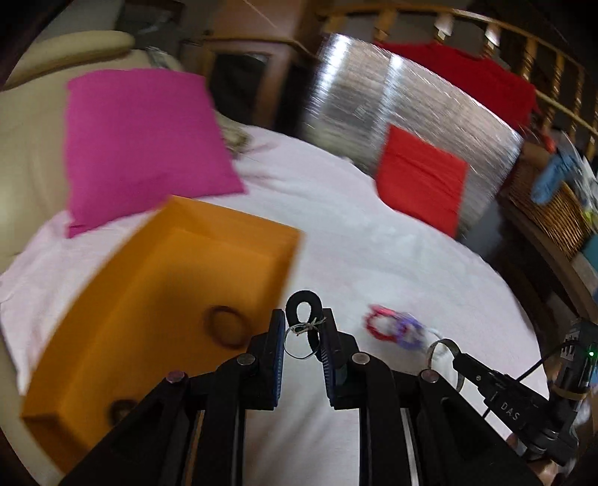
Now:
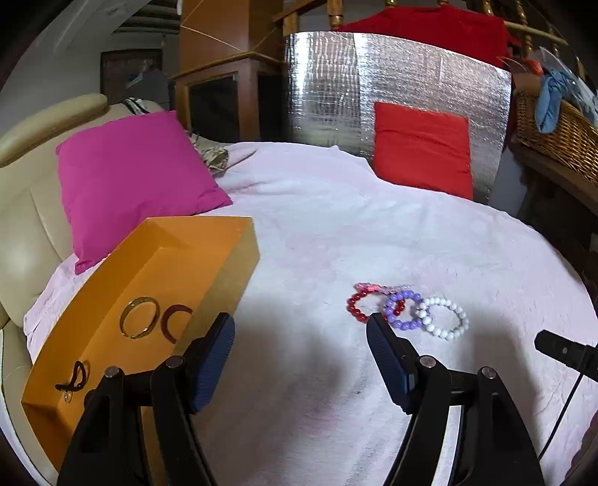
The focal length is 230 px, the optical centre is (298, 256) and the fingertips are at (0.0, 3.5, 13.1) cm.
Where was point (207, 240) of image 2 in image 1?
[239, 237]
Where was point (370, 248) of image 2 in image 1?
[380, 273]
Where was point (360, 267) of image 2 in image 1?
[373, 291]
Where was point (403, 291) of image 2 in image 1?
[407, 317]
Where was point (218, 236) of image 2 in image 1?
[255, 237]
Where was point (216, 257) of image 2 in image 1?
[253, 258]
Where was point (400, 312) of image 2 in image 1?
[405, 334]
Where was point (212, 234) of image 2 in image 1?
[250, 234]
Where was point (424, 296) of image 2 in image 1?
[421, 324]
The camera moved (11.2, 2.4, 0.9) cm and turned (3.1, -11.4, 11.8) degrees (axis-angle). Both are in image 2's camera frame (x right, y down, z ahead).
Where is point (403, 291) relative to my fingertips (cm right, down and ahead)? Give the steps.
Same point in image 1: (407, 317)
Lens distortion: too large to triangulate
Depth ≈ 25.5 cm
Right of the camera ≈ 12.7 cm
Down from the camera ≈ 4.1 cm
Offset = (right, down, depth) - fingertips = (12.7, 4.1, 25.5) - (0.0, 3.5, 13.1) = (12.7, 0.6, 12.4) cm
Would closing now pinch that exact spot? no
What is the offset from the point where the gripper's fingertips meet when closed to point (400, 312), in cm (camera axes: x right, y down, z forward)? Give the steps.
Same point in image 1: (405, 334)
Lens distortion: too large to triangulate
Depth ≈ 24.4 cm
Right of the camera ≈ 11.9 cm
Down from the camera ≈ 6.5 cm
Offset = (right, down, depth) - fingertips = (11.9, 6.5, 24.4) - (0.0, 3.5, 13.1) = (11.9, 3.0, 11.3) cm
Would closing now pinch that exact spot? no
